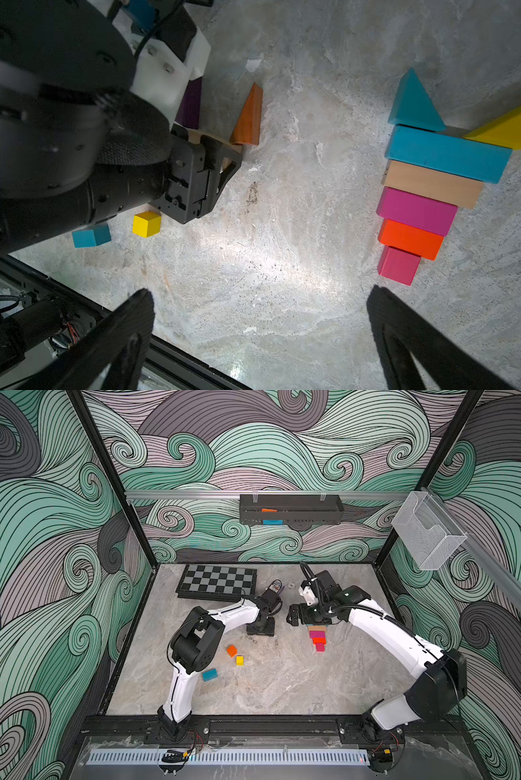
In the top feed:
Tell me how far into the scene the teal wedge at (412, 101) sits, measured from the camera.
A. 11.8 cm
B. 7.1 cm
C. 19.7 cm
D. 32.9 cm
C.
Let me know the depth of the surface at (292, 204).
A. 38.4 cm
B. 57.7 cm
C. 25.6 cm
C.
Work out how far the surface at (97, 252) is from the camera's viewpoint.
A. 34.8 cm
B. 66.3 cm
A.
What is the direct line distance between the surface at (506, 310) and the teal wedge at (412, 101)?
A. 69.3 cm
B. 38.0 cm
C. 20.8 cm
C.
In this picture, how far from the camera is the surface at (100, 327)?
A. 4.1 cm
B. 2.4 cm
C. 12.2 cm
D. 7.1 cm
D.
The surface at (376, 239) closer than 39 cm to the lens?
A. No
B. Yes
B.
